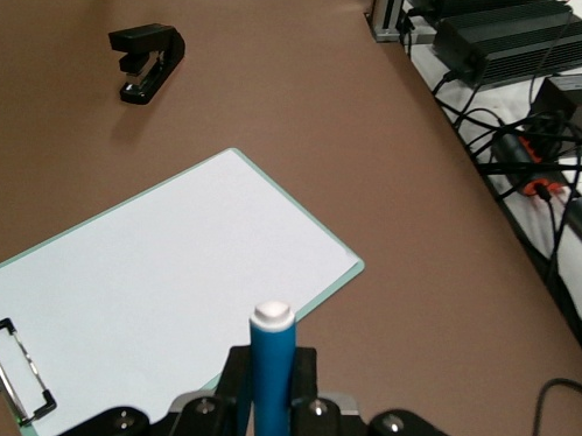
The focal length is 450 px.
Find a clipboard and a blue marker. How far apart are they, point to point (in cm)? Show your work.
Clipboard: pixel (130, 307), depth ≈ 40.0 cm
Blue marker: pixel (272, 321), depth ≈ 15.4 cm
Offset across the image ≈ 15.2 cm
Depth offset = 40.0 - 15.4 = 24.6 cm
Straight-line distance = √(offset across the image² + depth offset²) = √(15.2² + 24.6²) = 28.9 cm
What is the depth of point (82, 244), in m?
0.438
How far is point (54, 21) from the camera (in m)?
0.705
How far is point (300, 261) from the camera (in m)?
0.445
